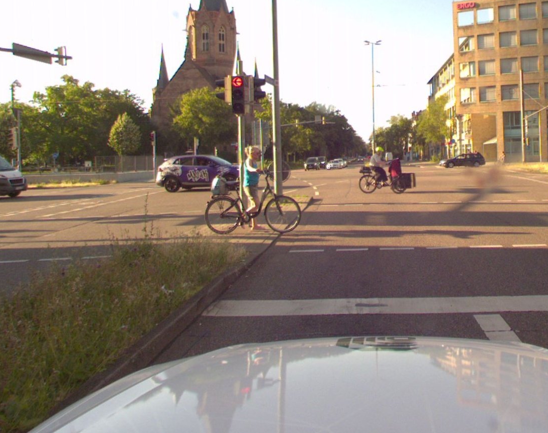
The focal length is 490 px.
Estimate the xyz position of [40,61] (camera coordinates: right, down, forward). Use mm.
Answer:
(-9807, -6802, 22955)

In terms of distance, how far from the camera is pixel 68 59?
24.2 meters

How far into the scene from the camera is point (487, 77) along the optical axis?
2334 inches

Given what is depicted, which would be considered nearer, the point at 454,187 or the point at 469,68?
the point at 454,187

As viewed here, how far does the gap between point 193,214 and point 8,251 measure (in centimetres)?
465

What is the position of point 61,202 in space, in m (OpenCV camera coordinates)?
(-8.22, -0.71, 21.83)

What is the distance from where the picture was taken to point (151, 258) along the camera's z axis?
5.90 meters

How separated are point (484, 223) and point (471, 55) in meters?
59.5

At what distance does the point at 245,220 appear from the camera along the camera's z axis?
9.76m

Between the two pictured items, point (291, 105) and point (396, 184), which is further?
point (291, 105)

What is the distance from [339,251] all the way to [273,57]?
861 cm

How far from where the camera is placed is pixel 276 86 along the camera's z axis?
14.4 metres

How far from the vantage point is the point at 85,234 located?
37.2 feet

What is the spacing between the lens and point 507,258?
6366 mm

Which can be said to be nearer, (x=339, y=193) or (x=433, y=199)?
(x=433, y=199)

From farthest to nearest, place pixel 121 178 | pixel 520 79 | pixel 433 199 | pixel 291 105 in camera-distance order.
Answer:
pixel 291 105 > pixel 520 79 > pixel 121 178 > pixel 433 199

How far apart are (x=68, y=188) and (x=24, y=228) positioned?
60.1ft

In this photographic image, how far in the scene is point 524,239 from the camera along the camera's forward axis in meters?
7.50

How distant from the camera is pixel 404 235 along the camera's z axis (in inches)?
334

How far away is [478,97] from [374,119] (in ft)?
57.7

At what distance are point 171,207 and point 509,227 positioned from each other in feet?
35.3

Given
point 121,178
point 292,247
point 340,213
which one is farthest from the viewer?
point 121,178

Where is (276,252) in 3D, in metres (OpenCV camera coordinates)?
(0.12, 0.53, 7.79)
